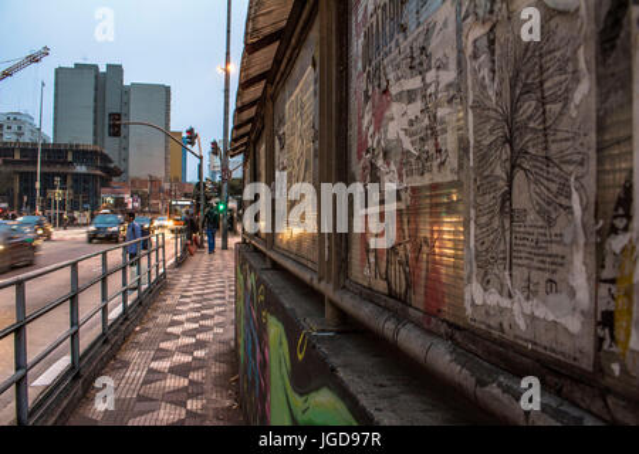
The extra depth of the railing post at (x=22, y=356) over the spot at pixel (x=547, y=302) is 2.3 m.
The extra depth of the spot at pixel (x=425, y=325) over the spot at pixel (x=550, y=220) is 0.4 m.
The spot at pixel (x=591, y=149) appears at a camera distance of 1.4 m.
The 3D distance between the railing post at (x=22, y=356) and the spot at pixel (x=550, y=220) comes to 3.6 m.
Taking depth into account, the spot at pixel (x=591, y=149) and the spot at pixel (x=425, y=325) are 0.8 m apart.
